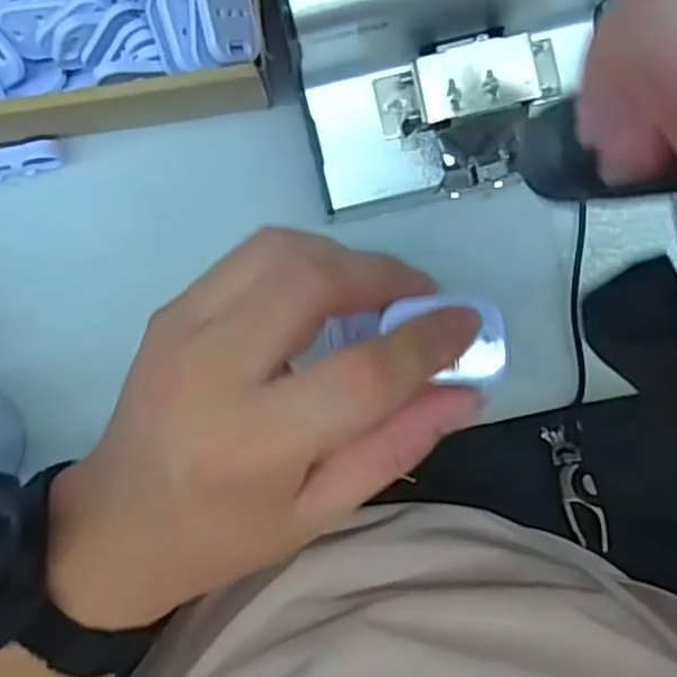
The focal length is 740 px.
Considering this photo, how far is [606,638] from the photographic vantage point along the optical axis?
1.008 feet

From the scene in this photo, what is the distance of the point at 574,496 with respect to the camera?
46.1 centimetres

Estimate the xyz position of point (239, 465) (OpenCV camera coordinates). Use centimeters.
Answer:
(-2.6, 3.3, 19.5)

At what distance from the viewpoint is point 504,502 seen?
0.529m

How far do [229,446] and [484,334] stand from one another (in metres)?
0.086

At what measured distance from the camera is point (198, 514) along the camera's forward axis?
7.96 inches

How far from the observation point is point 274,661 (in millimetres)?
321

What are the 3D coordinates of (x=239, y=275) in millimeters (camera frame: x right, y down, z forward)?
(-29, -19, 216)

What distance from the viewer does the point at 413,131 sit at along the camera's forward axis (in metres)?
0.294

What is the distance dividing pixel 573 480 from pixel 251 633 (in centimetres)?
22.8

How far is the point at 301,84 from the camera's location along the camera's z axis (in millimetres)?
289

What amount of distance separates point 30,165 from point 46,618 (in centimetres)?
22.2

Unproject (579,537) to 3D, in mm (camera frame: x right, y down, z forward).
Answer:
(144, 118, 451)

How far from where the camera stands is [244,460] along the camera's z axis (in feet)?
0.641

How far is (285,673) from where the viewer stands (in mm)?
312
